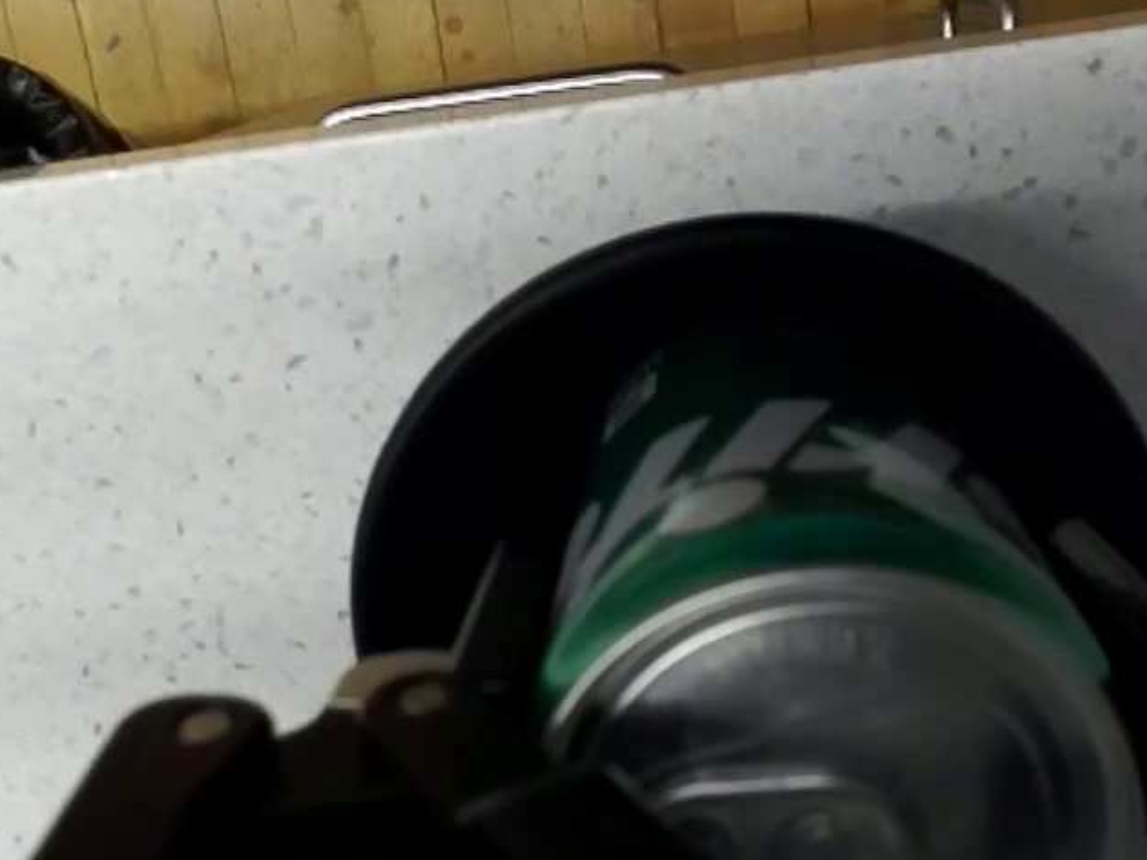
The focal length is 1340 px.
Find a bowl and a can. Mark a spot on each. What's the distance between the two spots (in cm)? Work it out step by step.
Bowl: at (464, 438), depth ≈ 21.5 cm
Can: at (856, 685), depth ≈ 13.0 cm
Offset in the image plane ≈ 5.0 cm
Depth offset = 21.5 − 13.0 = 8.5 cm
Distance = √(offset in the image plane² + depth offset²) = √(5.0² + 8.5²) = 9.9 cm
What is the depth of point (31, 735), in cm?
29.2
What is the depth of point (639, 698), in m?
0.131
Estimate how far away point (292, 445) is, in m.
0.263
